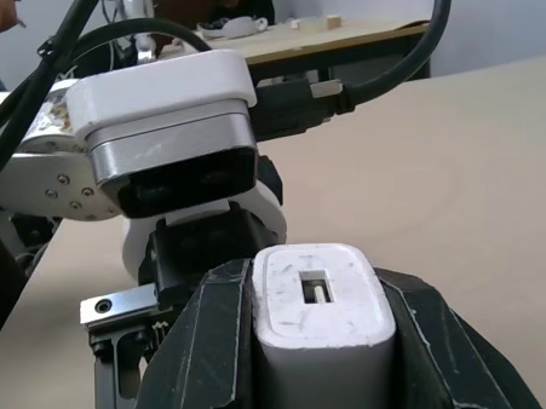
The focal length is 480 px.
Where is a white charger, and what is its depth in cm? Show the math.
Pixel: (321, 311)
Endpoints: (260, 380), (390, 374)
Span in pixels = sqrt((390 - 260)^2 + (380 - 374)^2) = 130 px
Real span: about 1.9 cm
Depth = focal length * real span / span in pixels = 480 * 1.9 / 130 = 7.0 cm
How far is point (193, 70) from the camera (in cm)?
11.2
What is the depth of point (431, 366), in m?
0.062
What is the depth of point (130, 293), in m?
0.150
